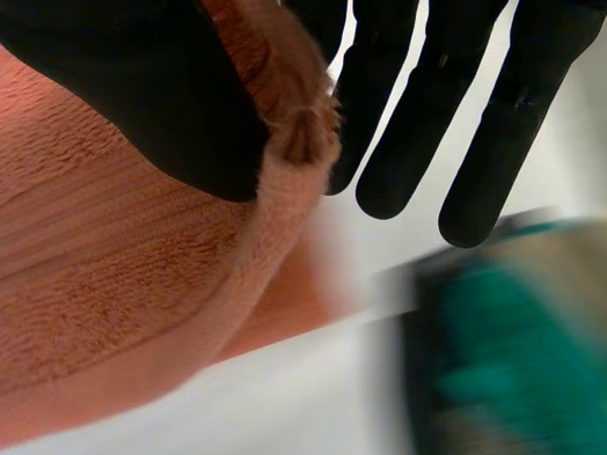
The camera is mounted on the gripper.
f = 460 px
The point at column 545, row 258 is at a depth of 24.5 cm.
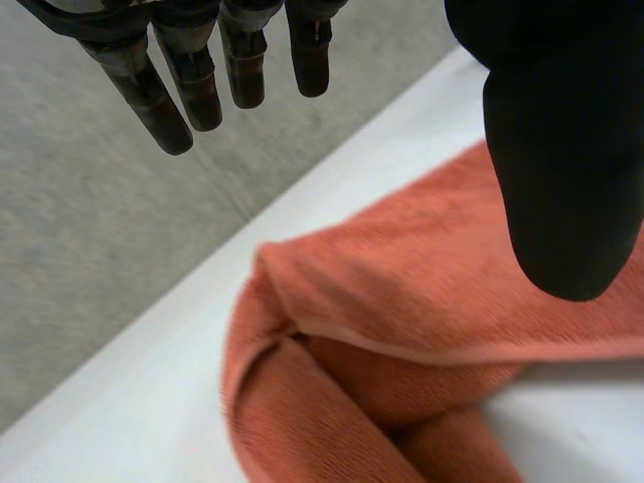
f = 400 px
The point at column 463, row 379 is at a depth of 20.3 cm.
